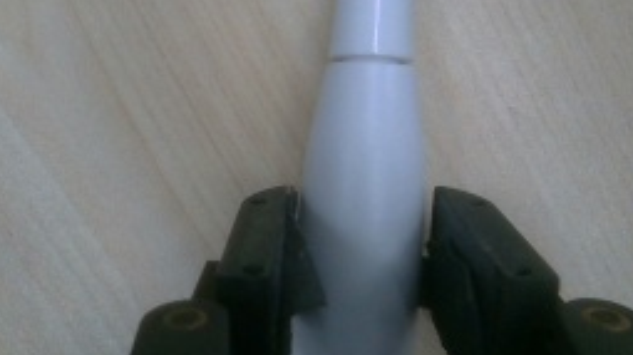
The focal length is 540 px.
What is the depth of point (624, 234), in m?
0.123
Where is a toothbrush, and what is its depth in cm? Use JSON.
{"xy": [361, 179], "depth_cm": 8.5}
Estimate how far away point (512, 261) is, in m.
0.073
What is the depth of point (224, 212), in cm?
12.2
